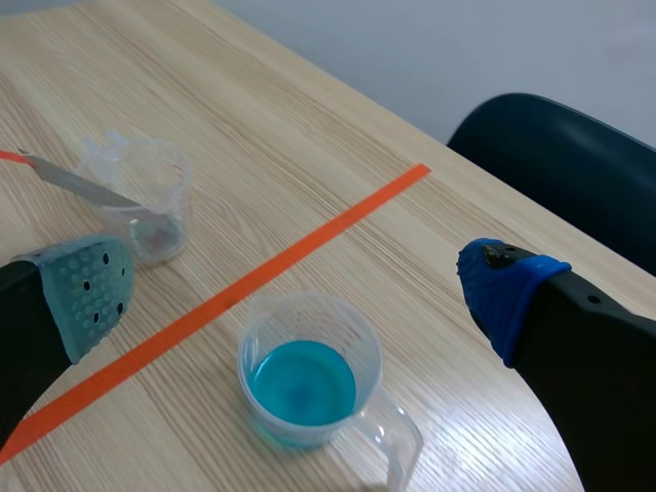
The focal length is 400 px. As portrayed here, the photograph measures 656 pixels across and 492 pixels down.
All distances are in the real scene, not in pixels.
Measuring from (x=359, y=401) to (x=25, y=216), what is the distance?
0.38 m

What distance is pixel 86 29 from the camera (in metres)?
0.65

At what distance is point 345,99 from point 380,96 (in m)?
0.49

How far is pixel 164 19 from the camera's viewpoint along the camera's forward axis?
27.84 inches

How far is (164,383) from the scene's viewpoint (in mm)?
316

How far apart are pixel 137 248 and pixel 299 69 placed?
1.423ft

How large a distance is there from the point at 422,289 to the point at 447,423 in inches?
5.12

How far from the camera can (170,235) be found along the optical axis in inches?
14.22

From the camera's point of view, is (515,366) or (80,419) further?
(80,419)

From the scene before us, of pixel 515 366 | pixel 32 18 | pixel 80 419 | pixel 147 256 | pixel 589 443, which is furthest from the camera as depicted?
pixel 32 18

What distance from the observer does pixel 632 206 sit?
48.9cm

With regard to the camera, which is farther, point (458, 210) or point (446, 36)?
point (446, 36)

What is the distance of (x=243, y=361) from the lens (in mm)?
262

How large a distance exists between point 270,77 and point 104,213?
1.320ft

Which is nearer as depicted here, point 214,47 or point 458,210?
point 458,210

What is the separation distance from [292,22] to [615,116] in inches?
40.61

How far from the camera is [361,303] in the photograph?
0.39m

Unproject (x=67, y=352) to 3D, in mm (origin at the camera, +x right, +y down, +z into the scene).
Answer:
(-60, 25, 89)

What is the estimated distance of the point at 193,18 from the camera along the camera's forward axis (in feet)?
2.38

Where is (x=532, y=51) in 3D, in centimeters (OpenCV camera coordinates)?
(51.2, -49.5, 102.2)

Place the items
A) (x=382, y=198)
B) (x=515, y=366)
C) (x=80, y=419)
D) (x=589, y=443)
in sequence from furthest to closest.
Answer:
(x=382, y=198)
(x=80, y=419)
(x=515, y=366)
(x=589, y=443)

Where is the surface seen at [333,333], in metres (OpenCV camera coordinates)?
(0.000, 0.068, 0.305)

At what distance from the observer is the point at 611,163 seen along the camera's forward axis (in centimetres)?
50.3
